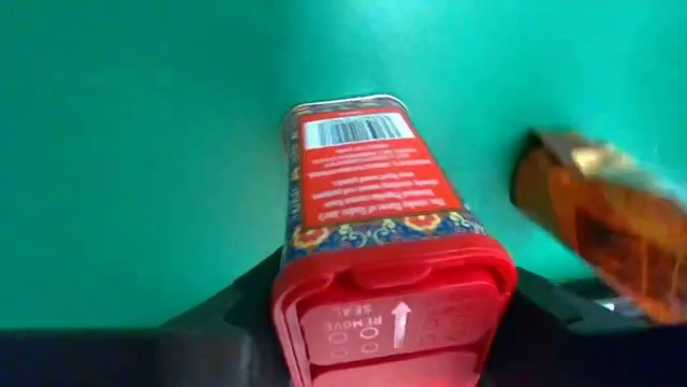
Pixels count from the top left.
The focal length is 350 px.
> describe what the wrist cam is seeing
A rectangular tin with a red lid, a red label and a barcode sits at the gripper over a green surface, with a blurry orange-brown object off to the right.
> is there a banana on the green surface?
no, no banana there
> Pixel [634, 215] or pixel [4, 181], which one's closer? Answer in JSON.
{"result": "pixel [634, 215]"}
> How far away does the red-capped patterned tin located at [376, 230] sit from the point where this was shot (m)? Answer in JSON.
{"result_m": 0.069}
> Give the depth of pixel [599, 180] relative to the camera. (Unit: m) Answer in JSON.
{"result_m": 0.112}
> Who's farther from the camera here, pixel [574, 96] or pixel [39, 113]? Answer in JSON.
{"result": "pixel [574, 96]"}
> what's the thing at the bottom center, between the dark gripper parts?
a patterned spice tin with a red plastic lid
